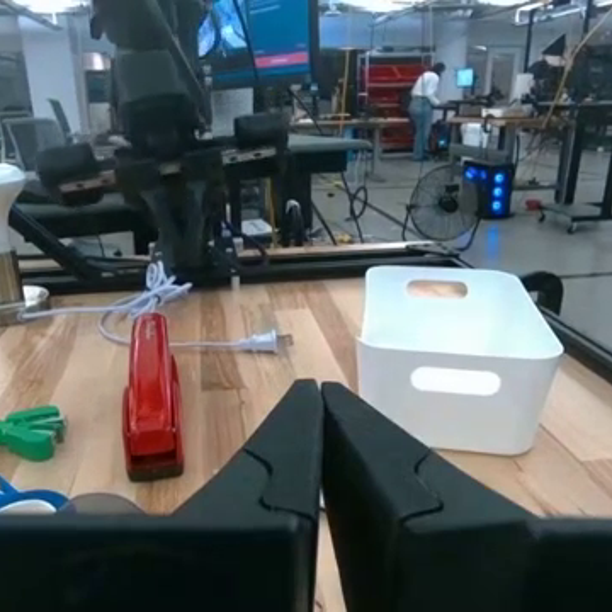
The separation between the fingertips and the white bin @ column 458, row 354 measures 29cm.
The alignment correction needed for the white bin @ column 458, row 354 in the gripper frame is 12cm right and 10cm down.
